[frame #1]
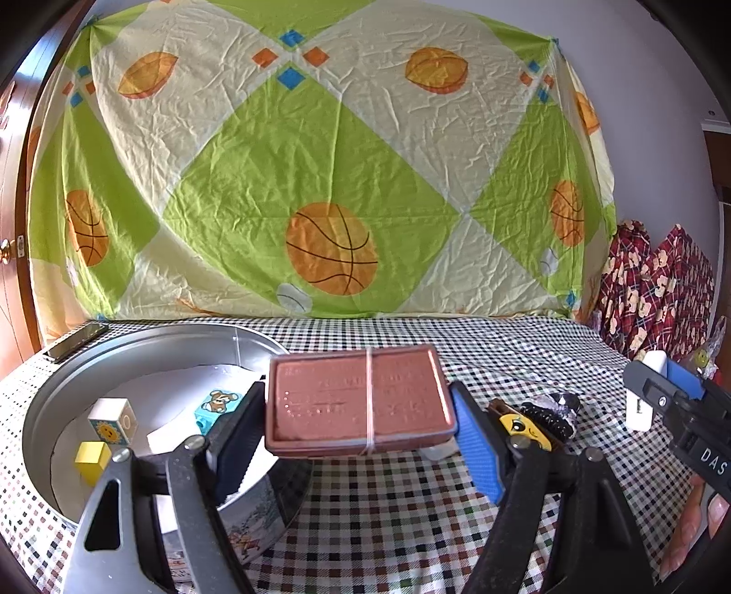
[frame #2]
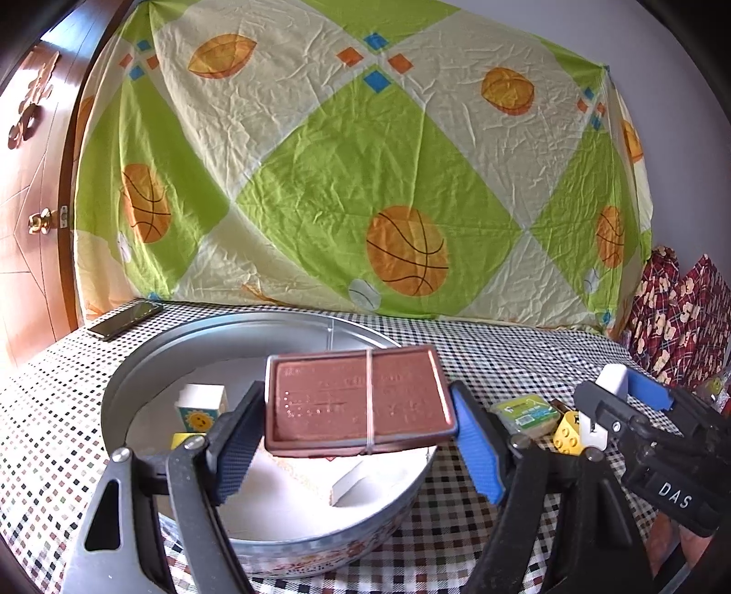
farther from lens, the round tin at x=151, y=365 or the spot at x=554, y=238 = spot at x=554, y=238
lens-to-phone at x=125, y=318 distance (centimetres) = 37.1
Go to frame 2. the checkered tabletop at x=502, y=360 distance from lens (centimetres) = 39.5
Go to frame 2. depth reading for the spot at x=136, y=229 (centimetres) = 39.8
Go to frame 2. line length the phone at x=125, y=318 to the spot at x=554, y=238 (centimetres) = 85.3
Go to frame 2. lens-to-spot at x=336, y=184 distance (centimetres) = 42.2
